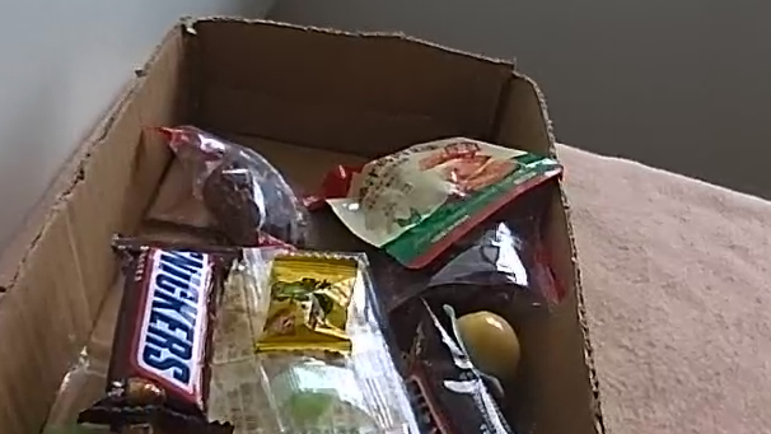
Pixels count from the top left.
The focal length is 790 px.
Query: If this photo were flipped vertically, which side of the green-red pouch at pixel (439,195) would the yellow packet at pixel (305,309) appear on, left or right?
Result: Left
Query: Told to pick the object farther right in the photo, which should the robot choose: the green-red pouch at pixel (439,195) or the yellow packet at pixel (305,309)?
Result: The green-red pouch
